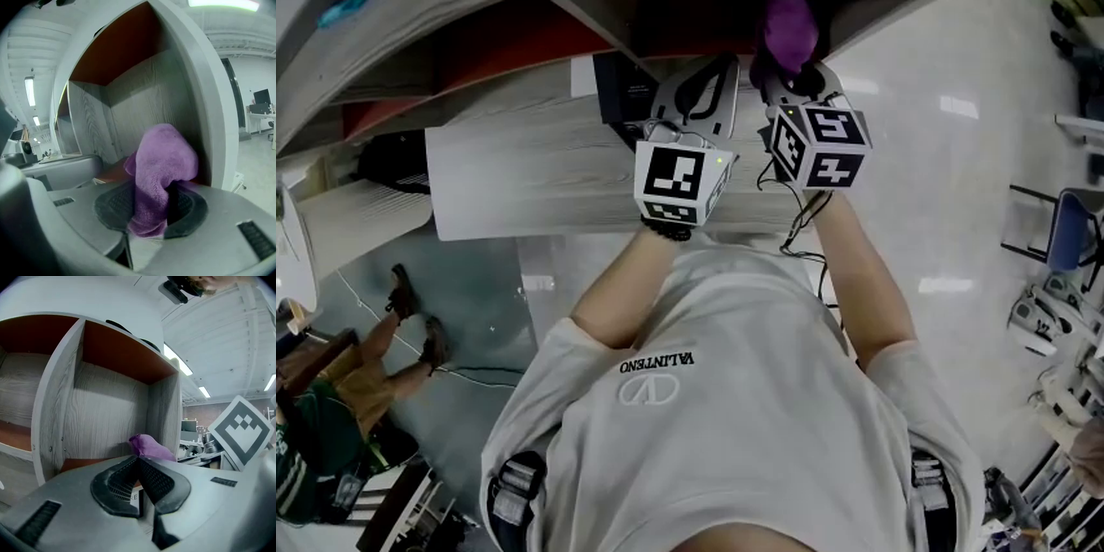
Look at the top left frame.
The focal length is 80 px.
> Pick the nearer of the point at (x=112, y=160) and the point at (x=91, y=73). Tell me briefly.
That's the point at (x=91, y=73).
> Find the depth of the point at (x=109, y=104). Tell me briefly.
0.277m.
> How far apart are the point at (x=119, y=154) and the point at (x=91, y=73) in real space, point to point? Tell me briefly.
It comes to 0.269m.
